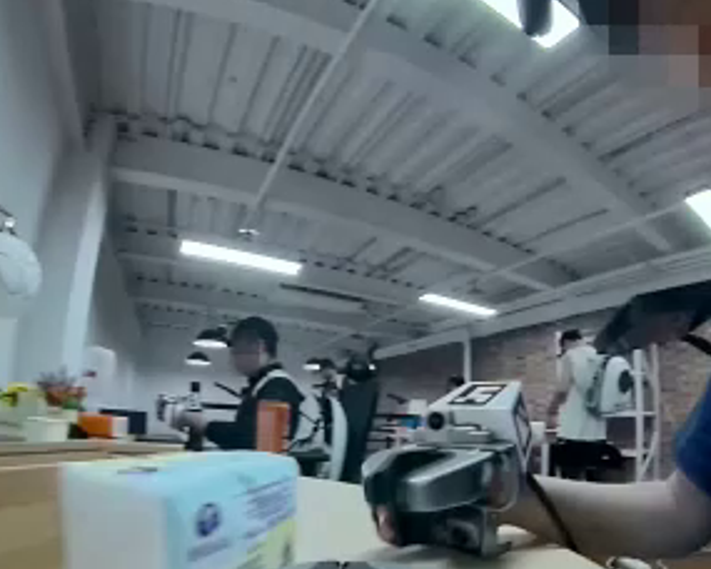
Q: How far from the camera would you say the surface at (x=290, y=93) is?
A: I'd estimate 267 cm.
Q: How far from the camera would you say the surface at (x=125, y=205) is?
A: I'd estimate 378 cm.
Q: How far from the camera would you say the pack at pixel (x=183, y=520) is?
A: I'd estimate 12 cm.
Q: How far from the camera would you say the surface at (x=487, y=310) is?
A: I'd estimate 504 cm.
